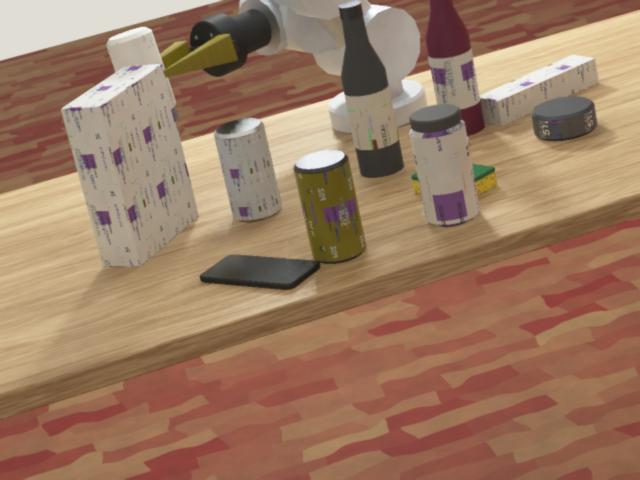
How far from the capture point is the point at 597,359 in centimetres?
327.8

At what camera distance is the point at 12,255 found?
7.458 feet

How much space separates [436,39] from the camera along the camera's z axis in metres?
2.307

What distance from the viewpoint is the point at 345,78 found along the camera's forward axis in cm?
223.0

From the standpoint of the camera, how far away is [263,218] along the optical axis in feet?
7.229

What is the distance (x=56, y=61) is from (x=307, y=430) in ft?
11.136

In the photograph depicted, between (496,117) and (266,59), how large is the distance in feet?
11.375

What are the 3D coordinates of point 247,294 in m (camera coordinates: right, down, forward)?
(-0.084, 0.063, 1.989)

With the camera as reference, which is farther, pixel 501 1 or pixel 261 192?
pixel 501 1

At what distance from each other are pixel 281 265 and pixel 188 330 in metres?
0.161

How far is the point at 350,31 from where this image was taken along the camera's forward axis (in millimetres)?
2211

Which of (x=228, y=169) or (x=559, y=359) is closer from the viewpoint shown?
(x=228, y=169)

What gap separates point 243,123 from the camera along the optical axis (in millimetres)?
2196

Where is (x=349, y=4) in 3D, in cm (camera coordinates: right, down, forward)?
(3.8, -30.5, 221.0)

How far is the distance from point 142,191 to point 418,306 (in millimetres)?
1597

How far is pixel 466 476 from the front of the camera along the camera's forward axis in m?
2.971

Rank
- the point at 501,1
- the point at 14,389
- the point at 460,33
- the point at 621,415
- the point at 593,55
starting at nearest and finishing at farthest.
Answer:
the point at 14,389 → the point at 460,33 → the point at 593,55 → the point at 621,415 → the point at 501,1
